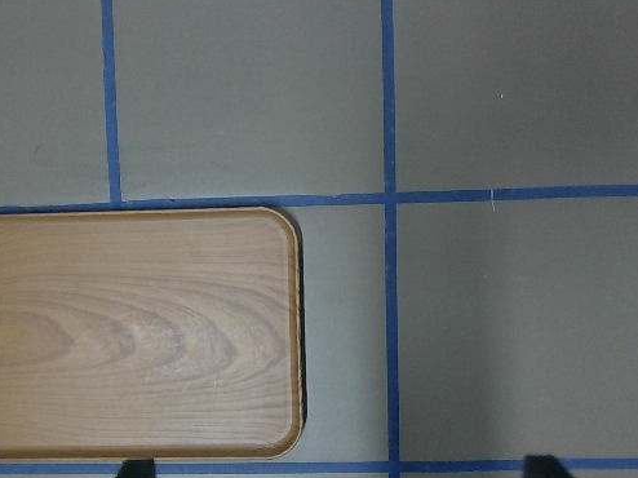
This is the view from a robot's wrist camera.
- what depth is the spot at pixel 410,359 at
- 531 mm.
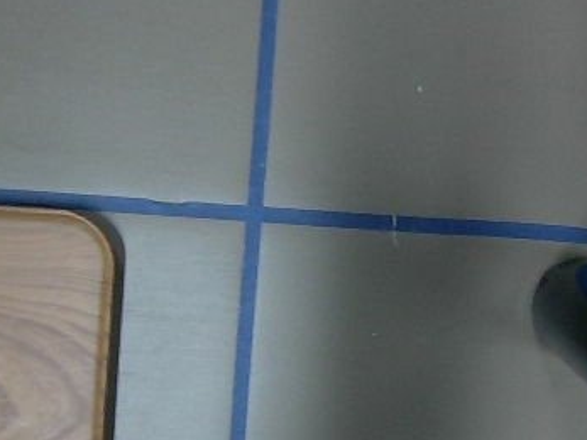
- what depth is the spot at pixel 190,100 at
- 486 mm.
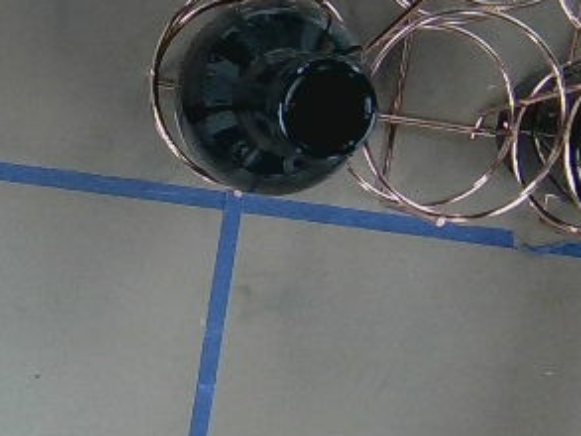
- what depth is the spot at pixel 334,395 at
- 512 mm.
